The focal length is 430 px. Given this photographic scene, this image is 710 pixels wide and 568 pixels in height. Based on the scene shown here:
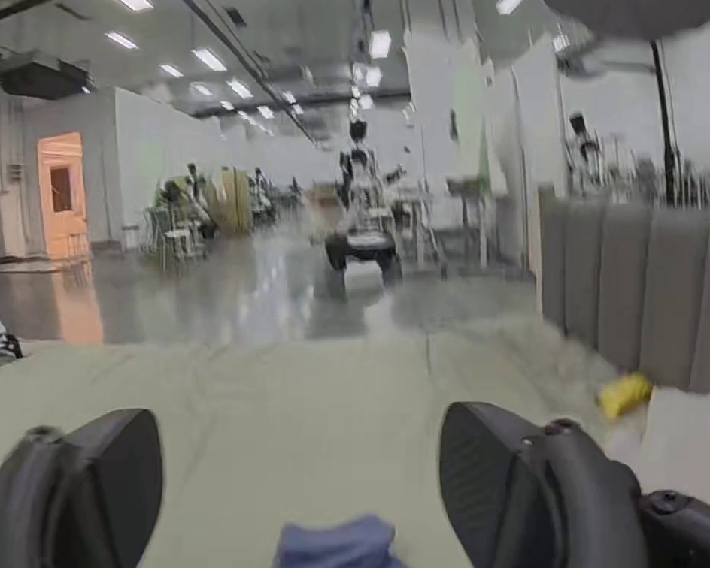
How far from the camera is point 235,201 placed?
7173 millimetres

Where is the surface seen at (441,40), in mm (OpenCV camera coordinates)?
(1397, -3619, 5678)

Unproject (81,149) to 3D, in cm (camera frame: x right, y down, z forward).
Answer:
(-475.9, -224.0, 614.9)

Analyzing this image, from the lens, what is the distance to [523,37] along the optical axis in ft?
23.869

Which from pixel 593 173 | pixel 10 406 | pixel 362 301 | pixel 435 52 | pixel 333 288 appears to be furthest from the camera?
pixel 435 52

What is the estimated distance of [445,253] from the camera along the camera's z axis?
494.5 cm

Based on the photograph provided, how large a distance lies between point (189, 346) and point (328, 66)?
7.659 m

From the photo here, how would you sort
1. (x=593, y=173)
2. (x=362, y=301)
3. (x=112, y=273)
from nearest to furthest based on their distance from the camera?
1. (x=362, y=301)
2. (x=593, y=173)
3. (x=112, y=273)

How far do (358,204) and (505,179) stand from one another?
149.9 centimetres

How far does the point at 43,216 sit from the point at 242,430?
7656 mm

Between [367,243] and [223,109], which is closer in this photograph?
[367,243]

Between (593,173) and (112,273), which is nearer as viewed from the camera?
(593,173)

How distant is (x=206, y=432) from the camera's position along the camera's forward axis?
763 millimetres

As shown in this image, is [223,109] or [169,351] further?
[223,109]

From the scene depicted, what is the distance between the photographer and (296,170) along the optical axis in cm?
749.5

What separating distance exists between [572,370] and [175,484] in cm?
81.6

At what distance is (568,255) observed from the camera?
102.7cm

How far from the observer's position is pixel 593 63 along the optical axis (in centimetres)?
795.5

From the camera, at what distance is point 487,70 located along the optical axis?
13.153 feet

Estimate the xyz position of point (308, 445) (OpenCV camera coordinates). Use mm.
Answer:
(-76, 288, 727)

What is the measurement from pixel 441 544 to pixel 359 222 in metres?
4.295

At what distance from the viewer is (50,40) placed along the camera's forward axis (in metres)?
5.561

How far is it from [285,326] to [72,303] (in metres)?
2.448
